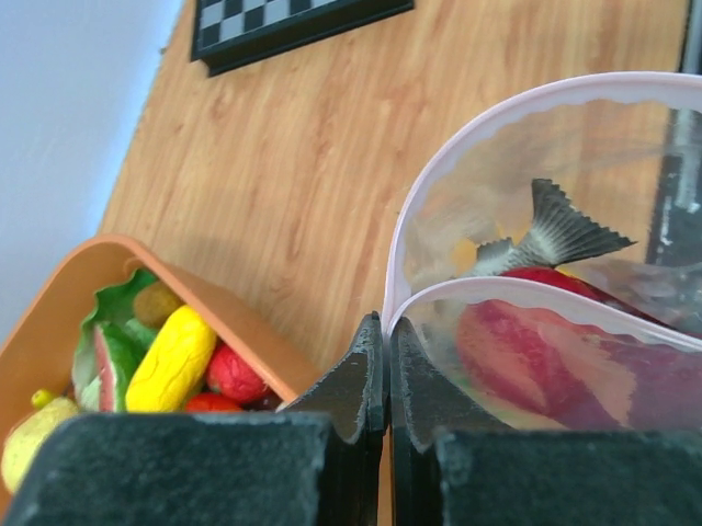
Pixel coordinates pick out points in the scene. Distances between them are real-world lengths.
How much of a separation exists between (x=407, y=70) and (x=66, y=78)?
46.6 cm

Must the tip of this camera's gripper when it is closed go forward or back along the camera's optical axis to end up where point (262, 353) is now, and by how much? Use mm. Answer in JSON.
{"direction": "forward", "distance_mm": 221}

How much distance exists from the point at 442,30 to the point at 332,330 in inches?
14.57

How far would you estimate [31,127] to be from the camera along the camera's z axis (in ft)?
2.130

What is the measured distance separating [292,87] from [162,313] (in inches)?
13.70

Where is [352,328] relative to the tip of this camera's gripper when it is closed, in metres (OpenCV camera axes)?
(-0.009, 0.050, 0.351)

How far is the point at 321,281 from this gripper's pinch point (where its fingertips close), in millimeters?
385

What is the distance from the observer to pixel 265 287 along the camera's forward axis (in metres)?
0.563

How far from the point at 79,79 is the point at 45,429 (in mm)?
480

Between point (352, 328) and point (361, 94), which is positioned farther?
point (361, 94)

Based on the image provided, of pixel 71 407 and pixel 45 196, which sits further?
pixel 45 196

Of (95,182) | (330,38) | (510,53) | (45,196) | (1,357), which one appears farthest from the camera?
(95,182)

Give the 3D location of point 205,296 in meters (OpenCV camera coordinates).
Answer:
(-0.122, 0.029, 0.414)

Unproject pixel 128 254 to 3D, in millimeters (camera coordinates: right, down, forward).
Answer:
(-206, -8, 462)

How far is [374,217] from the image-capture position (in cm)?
52.4

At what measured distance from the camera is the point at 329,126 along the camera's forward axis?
584mm

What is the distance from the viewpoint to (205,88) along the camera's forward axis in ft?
2.302

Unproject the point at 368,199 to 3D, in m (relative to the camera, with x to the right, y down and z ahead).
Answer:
(0.020, -0.071, 0.533)

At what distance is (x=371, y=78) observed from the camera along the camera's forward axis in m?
0.576

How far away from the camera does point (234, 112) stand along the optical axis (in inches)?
26.11

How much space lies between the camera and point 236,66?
0.682 meters

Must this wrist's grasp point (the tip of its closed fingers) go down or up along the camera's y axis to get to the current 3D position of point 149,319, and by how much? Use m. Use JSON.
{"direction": "down", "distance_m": 0.032}

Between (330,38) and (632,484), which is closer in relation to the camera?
(632,484)

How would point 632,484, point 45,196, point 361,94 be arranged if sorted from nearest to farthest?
point 632,484 → point 361,94 → point 45,196

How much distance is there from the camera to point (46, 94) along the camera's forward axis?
65.8 cm

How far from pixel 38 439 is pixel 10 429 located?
6.8 centimetres
